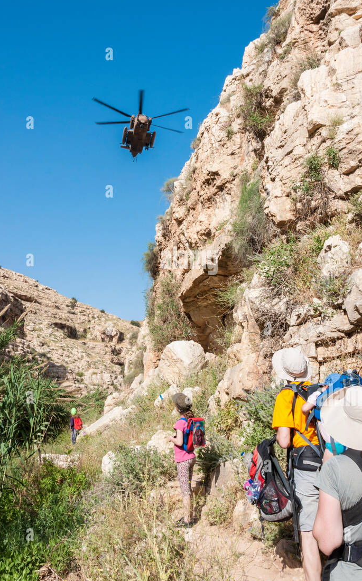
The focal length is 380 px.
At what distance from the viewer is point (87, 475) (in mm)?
6957

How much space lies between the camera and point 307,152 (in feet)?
22.7

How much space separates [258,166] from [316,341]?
6.59 m

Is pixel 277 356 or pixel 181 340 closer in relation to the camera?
pixel 277 356

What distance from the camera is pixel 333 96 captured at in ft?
22.5

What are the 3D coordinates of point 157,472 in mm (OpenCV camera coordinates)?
(-363, 2884, 6005)

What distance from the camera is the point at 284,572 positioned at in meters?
3.44

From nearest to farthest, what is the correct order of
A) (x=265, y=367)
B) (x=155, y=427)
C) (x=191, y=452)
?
(x=191, y=452) < (x=265, y=367) < (x=155, y=427)

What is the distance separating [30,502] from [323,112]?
8111 millimetres

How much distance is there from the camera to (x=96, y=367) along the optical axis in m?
34.7

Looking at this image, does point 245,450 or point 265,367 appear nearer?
point 245,450

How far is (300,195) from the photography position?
6.78 meters

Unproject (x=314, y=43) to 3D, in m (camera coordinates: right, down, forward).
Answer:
(3.24, -6.02, 8.99)

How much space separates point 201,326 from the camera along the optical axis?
42.6 feet

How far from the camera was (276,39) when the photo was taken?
1060 cm

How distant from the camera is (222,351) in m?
11.9

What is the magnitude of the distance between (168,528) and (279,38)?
11988 millimetres

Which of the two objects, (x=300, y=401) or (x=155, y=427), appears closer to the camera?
(x=300, y=401)

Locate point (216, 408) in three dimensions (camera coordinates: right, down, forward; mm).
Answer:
(650, 2107, 6776)

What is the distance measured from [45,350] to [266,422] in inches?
1196

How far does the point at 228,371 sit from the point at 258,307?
4.39ft

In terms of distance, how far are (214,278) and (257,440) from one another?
6577 millimetres

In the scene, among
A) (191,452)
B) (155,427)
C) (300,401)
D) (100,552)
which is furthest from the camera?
(155,427)
